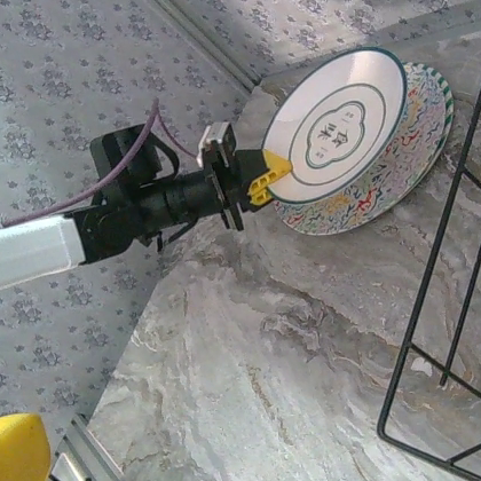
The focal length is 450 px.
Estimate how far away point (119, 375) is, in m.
0.762
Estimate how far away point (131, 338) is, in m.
0.790
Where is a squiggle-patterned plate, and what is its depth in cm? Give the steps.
Pixel: (412, 152)
Endpoints: (308, 233), (448, 84)
Size in pixels = √((448 - 308)² + (233 - 84)²) = 204 px
Real size ≈ 24.0 cm
Depth = focal length · real size / size in pixels = 450 · 24.0 / 204 = 52.9 cm
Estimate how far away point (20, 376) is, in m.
0.737
